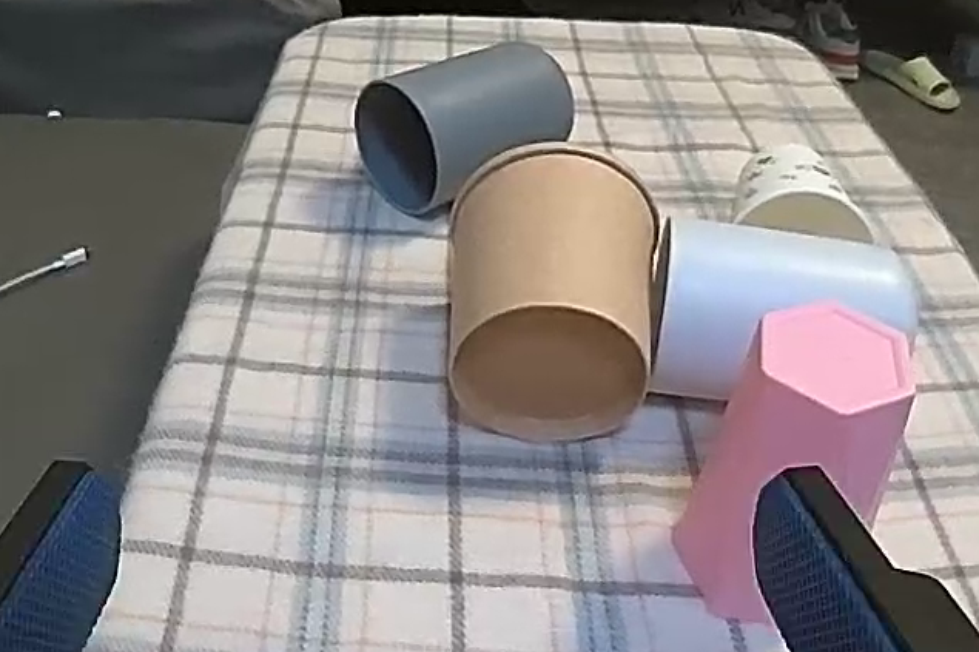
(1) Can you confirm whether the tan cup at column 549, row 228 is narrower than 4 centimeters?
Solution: Nope.
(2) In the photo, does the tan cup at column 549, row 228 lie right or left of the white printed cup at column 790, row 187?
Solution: Left.
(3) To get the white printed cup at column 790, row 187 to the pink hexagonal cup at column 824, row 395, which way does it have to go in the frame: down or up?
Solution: Down.
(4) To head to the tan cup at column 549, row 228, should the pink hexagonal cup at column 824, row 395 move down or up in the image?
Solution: Up.
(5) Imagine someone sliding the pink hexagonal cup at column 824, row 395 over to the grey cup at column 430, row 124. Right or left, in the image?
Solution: Left.
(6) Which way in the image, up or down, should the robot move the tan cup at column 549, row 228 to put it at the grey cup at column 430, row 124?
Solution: Up.
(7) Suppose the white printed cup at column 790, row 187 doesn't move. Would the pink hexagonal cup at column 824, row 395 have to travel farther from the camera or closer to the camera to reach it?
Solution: Farther.
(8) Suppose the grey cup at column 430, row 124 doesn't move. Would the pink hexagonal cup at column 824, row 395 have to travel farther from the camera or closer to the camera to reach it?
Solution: Farther.
